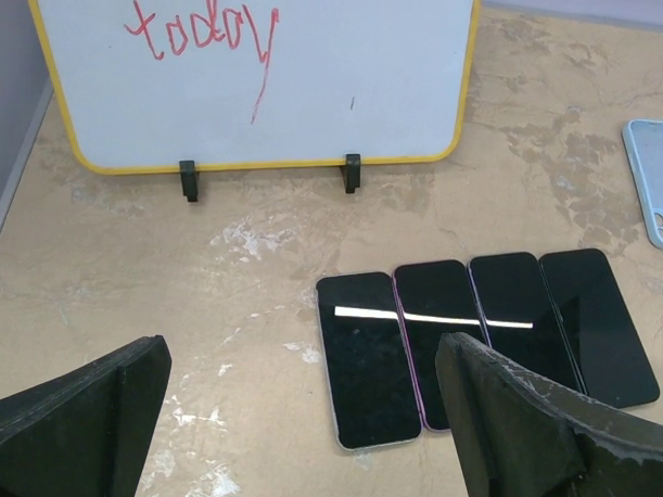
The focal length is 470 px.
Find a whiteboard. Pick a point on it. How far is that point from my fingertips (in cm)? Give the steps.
Where the fingertips would meet: pixel (304, 344), depth ≈ 14.8 cm
Whiteboard: pixel (228, 84), depth ≈ 38.7 cm
Ahead = object depth - fingertip depth = 38.7 - 14.8 = 23.9 cm
Right of the fingertips ≈ -7.6 cm
Down from the fingertips ≈ -17.6 cm
Total distance = √(ahead² + right² + down²) = √(23.9² + (-7.6)² + (-17.6)²) = 30.6 cm
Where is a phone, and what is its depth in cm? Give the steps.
Pixel: (371, 387)
Opposite edges: (354, 275), (381, 445)
Apparent span = √((381 - 354)² + (445 - 275)²) = 172 px
Physical span ≈ 14.3 cm
Distance = focal length × physical span / apparent span = 470 × 14.3 / 172 = 39.1 cm
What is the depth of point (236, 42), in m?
0.371
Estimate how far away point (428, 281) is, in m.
0.422
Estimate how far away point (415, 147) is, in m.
0.434
